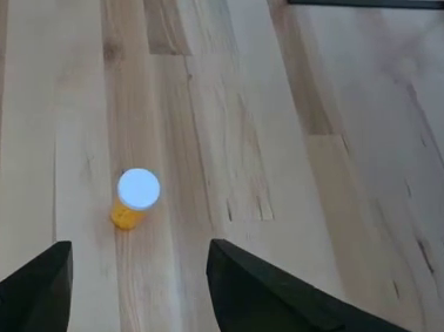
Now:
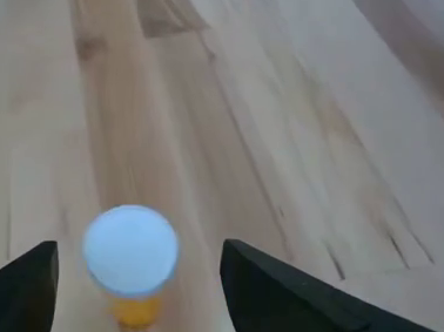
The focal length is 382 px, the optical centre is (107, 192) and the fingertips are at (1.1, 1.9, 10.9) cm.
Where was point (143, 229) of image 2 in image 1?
[147, 181]
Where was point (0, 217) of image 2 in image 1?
[50, 156]
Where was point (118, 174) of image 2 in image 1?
[122, 144]
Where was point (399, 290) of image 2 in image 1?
[256, 230]
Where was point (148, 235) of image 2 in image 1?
[149, 184]
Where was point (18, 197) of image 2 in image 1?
[61, 145]
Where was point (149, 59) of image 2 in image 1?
[150, 70]
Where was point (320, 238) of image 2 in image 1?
[225, 199]
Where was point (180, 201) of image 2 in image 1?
[156, 165]
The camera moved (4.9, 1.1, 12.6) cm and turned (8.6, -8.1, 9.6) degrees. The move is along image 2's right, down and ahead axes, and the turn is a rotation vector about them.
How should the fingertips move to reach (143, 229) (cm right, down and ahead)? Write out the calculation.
Match in image 1: (147, 181)
Lens distortion: small
Corrected for the turn = (147, 181) rotated by (-8.6, 8.1, -9.6) degrees = (205, 227)
Disparity in x = 205 − 143 = 62 px
Pixels from centre = 205 − 107 = 98 px
Depth = (focal length × move right − pixels from centre × move ahead) ÷ disparity = (382 × 4.9 − 98 × 12.6) ÷ 62 = (1871.8 − 1234.8) ÷ 62 = 637 ÷ 62 = 10.3 cm
Right of the camera = (x − centre x) × depth ÷ focal length = (143 − 107) × 10.3 ÷ 382 = 1.0 cm
Down from the camera = (y − centre y) × depth ÷ focal length = (229 − 192) × 10.3 ÷ 382 = 1.0 cm
Offset = (right, down, depth) − fingertips = (1.0, 1.0, 10.3) − (1.1, 1.9, 10.9) = (-0.1, -0.9, -0.6) cm
Is that point where the fingertips would close? maybe
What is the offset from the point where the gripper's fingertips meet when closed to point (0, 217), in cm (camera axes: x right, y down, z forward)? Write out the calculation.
Match in image 1: (50, 156)
Lens distortion: small
Corrected for the turn = (50, 156) rotated by (-8.6, 8.1, -9.6) degrees = (104, 219)
Disparity in x = 104 − 0 = 104 px
Pixels from centre = 104 − 107 = -3 px
Depth = (focal length × move right − pixels from centre × move ahead) ÷ disparity = (382 × 4.9 − (-3) × 12.6) ÷ 104 = (1871.8 − (-37.8)) ÷ 104 = 1909.6 ÷ 104 = 18.4 cm
Right of the camera = (x − centre x) × depth ÷ focal length = (0 − 107) × 18.4 ÷ 382 = -5.2 cm
Down from the camera = (y − centre y) × depth ÷ focal length = (217 − 192) × 18.4 ÷ 382 = 1.2 cm
Offset = (right, down, depth) − fingertips = (-5.2, 1.2, 18.4) − (1.1, 1.9, 10.9) = (-6.3, -0.7, 7.5) cm
Is that point where the fingertips would close? no
